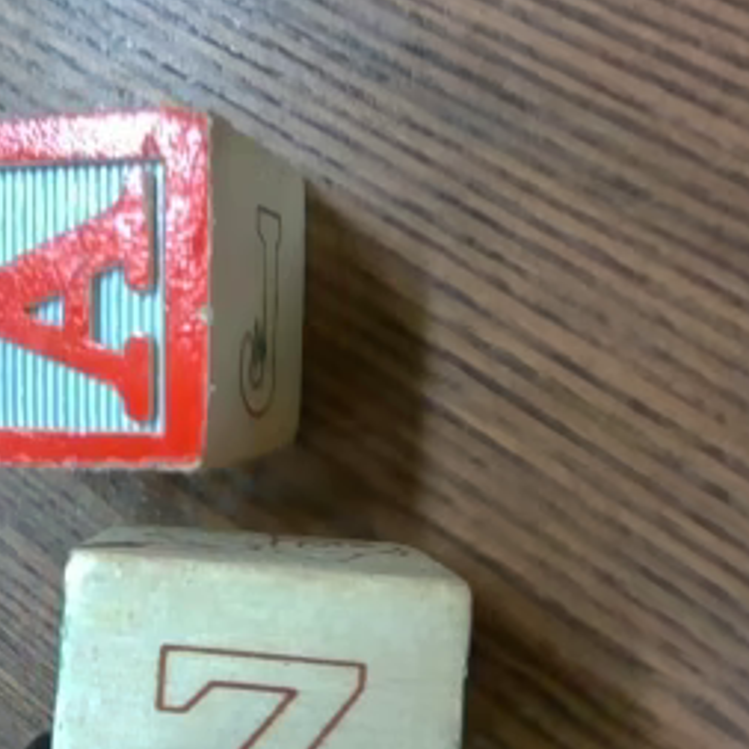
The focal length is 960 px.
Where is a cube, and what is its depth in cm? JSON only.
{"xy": [99, 226], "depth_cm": 7.9}
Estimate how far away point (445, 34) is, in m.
0.10
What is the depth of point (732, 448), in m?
0.09
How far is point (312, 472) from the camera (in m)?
0.11
